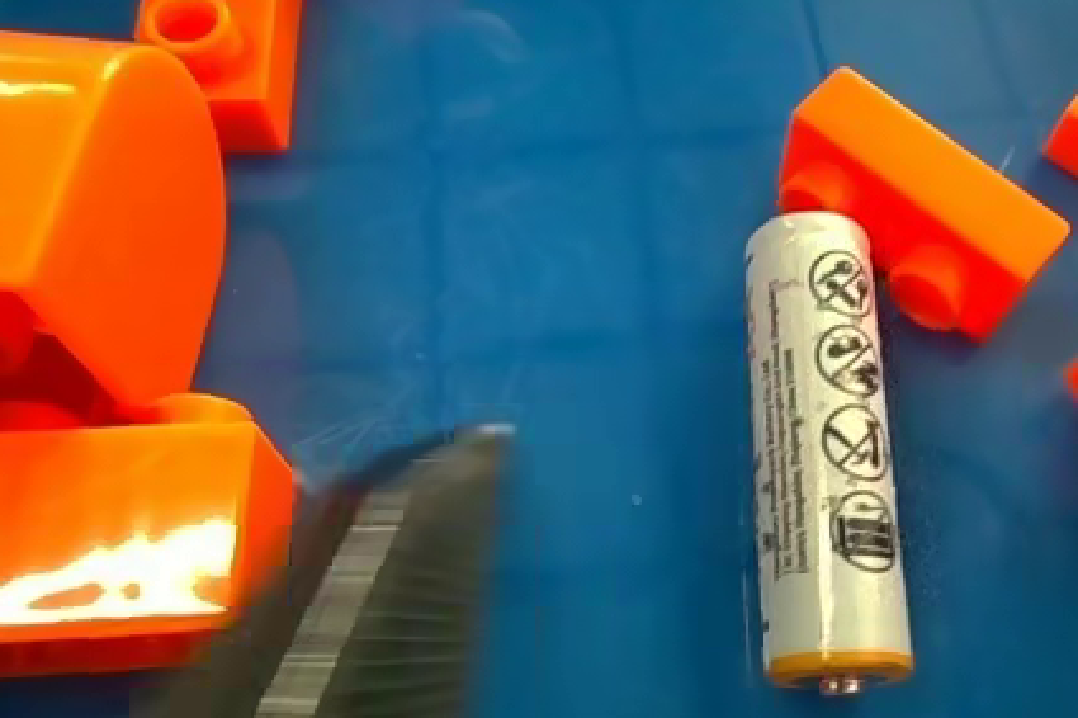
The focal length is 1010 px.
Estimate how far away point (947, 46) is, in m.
0.15
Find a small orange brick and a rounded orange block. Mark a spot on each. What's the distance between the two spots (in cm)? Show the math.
Small orange brick: at (924, 204), depth ≈ 11.4 cm
Rounded orange block: at (46, 176), depth ≈ 8.4 cm
Offset across the image ≈ 8.1 cm
Depth offset = 11.4 - 8.4 = 3.0 cm
Straight-line distance = sqrt(offset across the image^2 + depth offset^2) = sqrt(8.1^2 + 3.0^2) = 8.6 cm
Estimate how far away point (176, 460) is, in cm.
9.1
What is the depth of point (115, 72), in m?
0.09
